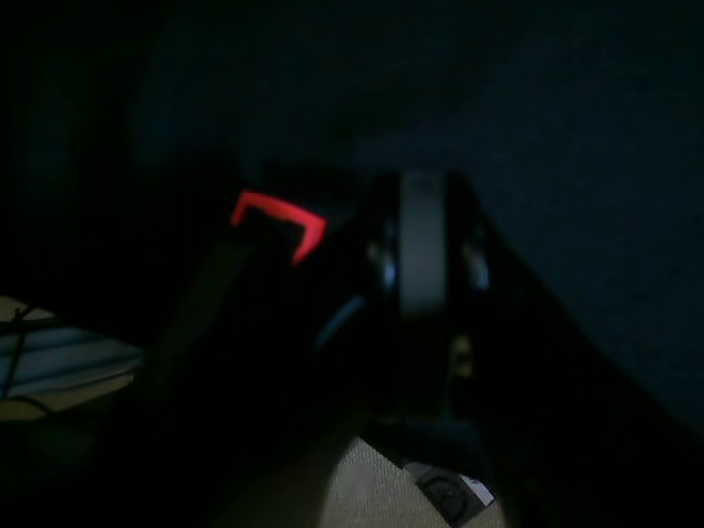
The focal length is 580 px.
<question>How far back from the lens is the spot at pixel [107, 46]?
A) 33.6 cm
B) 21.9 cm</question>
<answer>B) 21.9 cm</answer>
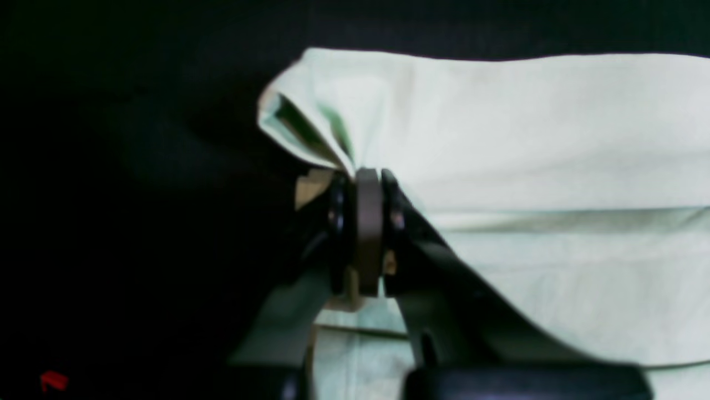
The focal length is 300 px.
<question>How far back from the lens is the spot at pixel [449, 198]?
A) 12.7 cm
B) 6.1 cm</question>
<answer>A) 12.7 cm</answer>
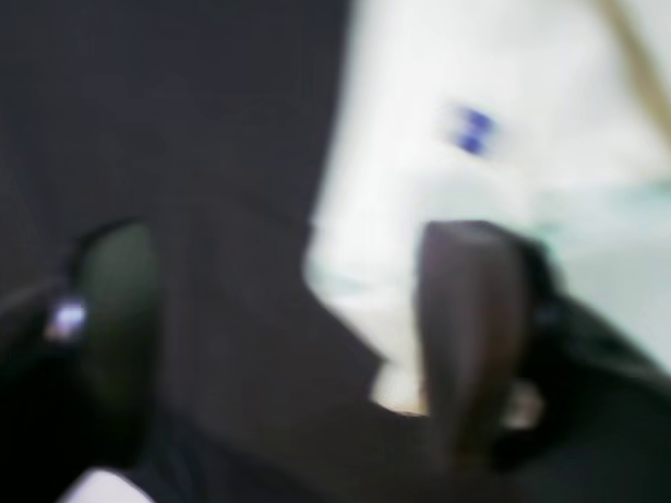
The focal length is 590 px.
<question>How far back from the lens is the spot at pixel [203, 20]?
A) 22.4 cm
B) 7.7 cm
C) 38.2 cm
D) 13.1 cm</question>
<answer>A) 22.4 cm</answer>
